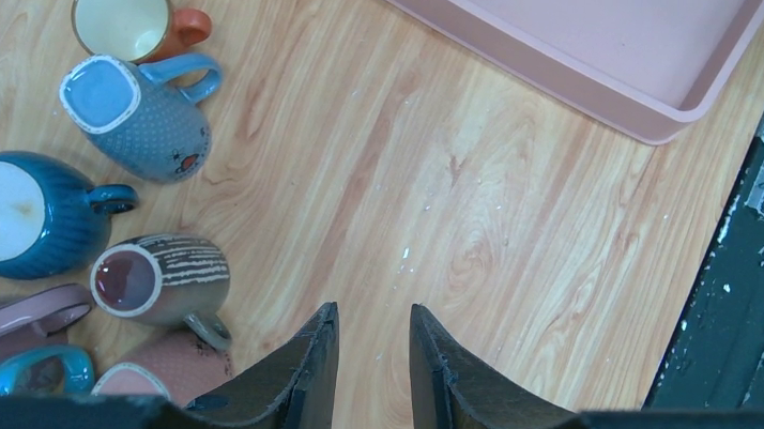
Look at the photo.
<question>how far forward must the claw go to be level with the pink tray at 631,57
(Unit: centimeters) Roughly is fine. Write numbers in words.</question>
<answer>twenty-five centimetres</answer>
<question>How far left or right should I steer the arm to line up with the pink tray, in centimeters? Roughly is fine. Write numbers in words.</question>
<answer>nineteen centimetres to the right</answer>
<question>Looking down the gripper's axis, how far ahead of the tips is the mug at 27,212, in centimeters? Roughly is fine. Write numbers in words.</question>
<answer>twelve centimetres</answer>
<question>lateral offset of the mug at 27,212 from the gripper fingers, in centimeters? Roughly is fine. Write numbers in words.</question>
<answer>twenty-two centimetres to the left</answer>
